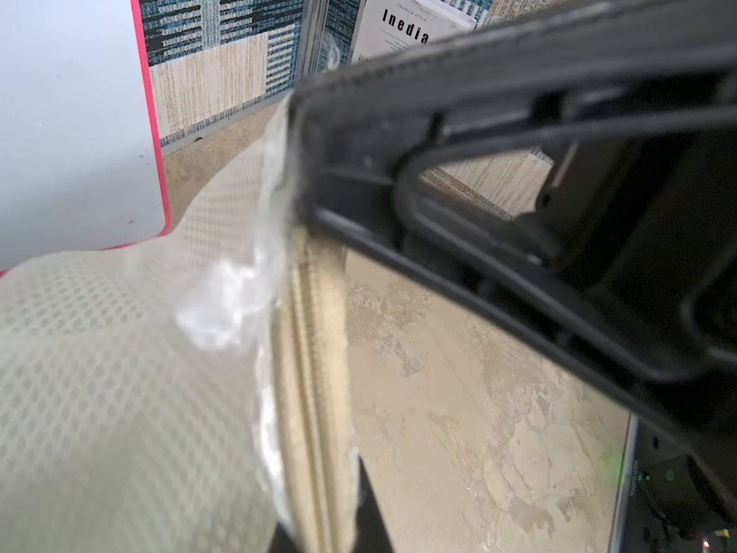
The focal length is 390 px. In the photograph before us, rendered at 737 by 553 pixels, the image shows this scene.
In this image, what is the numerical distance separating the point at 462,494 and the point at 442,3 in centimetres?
61.5

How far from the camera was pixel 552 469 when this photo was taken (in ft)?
1.533

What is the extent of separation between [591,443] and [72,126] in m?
0.614

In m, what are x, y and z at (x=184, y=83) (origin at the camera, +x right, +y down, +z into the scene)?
(-0.279, -0.273, 0.558)

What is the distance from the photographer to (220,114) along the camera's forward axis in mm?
652

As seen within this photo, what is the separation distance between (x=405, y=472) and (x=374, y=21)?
0.623 m

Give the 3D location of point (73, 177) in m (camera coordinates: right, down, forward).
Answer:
(-0.254, -0.080, 0.312)

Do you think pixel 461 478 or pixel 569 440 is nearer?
pixel 461 478

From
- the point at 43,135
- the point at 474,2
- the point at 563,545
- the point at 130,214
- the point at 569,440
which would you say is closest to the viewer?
the point at 43,135

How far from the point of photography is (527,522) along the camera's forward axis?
0.426 metres

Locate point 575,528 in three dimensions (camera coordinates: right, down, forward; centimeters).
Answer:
(20.7, 23.9, 43.8)

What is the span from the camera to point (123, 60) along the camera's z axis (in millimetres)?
283

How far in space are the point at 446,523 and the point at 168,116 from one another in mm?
613

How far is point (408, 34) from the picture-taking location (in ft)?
2.031

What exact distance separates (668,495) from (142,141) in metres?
0.620

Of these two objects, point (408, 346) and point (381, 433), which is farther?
point (408, 346)

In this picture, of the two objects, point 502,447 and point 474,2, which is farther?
point 474,2

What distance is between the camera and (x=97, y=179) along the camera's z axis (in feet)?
1.067

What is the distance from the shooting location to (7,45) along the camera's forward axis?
0.238m

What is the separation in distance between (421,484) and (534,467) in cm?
13.6

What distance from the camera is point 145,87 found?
30.4 centimetres

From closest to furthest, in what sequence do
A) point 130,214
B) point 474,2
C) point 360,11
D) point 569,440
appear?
point 130,214 → point 569,440 → point 474,2 → point 360,11

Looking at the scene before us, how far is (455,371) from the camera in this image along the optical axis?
0.500 m
